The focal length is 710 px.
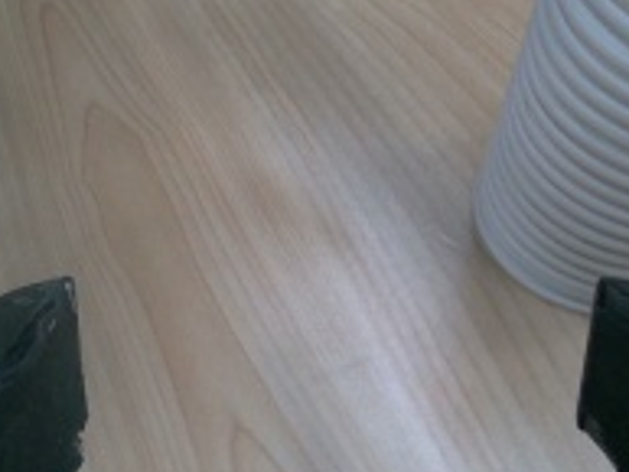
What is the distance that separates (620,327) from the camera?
0.088 m

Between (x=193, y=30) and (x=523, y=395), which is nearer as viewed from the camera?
(x=523, y=395)

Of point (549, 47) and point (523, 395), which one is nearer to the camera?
point (549, 47)

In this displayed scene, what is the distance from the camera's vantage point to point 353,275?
0.687 feet

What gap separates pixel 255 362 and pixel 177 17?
0.145 m

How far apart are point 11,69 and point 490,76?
17.1cm

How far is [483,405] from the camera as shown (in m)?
0.188

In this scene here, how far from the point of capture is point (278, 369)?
0.632ft

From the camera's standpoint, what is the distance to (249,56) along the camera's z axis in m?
0.259

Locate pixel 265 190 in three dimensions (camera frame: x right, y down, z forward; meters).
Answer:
(-0.016, -0.014, 0.226)

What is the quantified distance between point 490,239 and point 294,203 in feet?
0.197

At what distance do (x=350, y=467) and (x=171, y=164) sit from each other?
0.373 ft

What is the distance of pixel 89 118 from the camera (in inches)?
9.59

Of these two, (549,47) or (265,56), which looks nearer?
(549,47)

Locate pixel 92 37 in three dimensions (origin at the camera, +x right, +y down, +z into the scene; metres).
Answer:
(-0.083, -0.074, 0.266)

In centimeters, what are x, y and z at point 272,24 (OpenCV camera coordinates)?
(-1.6, -7.9, 26.9)

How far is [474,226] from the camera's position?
219 millimetres

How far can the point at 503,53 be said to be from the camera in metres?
0.261

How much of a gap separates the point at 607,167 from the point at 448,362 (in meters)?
0.067

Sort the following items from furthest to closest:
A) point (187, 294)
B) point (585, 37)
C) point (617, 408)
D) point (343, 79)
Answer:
point (343, 79)
point (187, 294)
point (585, 37)
point (617, 408)

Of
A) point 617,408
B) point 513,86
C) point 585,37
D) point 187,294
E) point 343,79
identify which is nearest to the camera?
point 617,408

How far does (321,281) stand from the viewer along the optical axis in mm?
208

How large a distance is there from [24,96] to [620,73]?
195 millimetres
